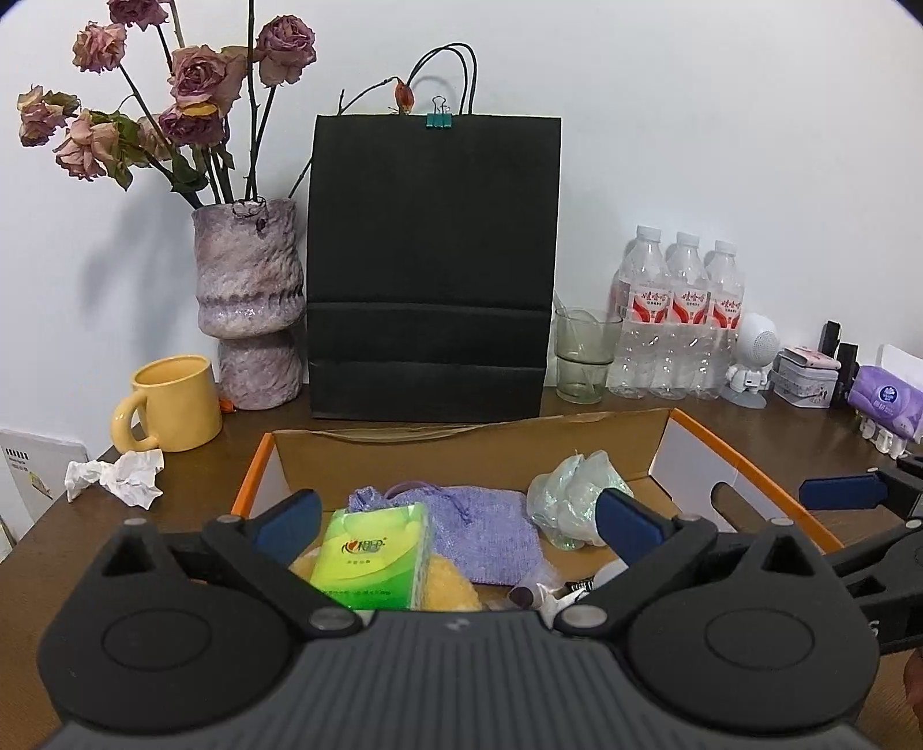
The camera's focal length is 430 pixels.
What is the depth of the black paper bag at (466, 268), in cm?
43.7
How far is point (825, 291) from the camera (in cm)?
54.4
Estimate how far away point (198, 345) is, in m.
0.55
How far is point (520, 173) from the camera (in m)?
0.39
